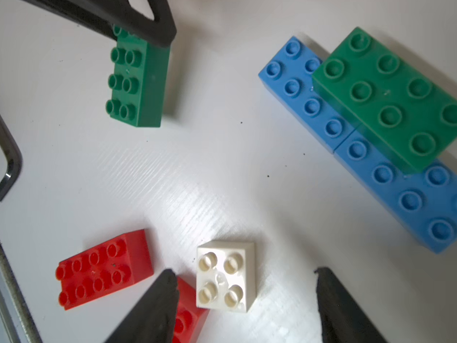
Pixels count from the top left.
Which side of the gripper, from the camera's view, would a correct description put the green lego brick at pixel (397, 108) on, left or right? right
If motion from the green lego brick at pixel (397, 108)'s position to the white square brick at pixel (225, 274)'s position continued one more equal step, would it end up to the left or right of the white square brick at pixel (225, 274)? left
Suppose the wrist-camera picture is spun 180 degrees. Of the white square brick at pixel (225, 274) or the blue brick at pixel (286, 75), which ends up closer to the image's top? the white square brick
